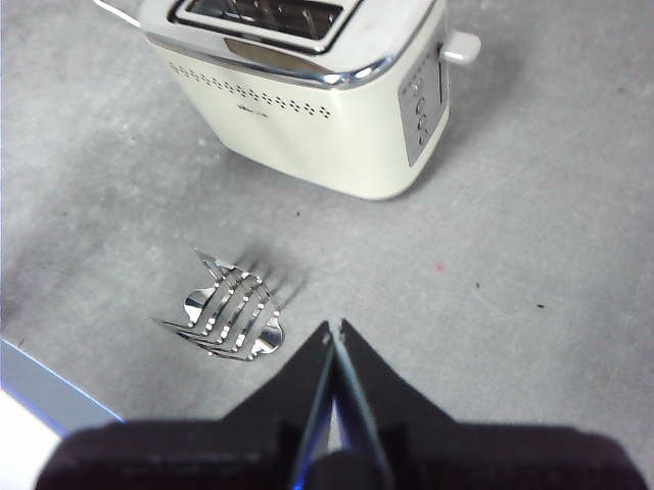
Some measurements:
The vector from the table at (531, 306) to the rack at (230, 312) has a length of 276 mm.
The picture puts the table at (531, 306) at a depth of 390 mm.
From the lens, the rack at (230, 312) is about 453 mm away.
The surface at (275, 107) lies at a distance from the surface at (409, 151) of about 120 mm.
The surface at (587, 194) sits 419 mm from the camera.
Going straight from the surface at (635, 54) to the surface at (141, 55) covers 610 mm.
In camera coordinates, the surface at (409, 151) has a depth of 400 mm.
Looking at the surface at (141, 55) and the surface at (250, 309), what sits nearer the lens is the surface at (250, 309).
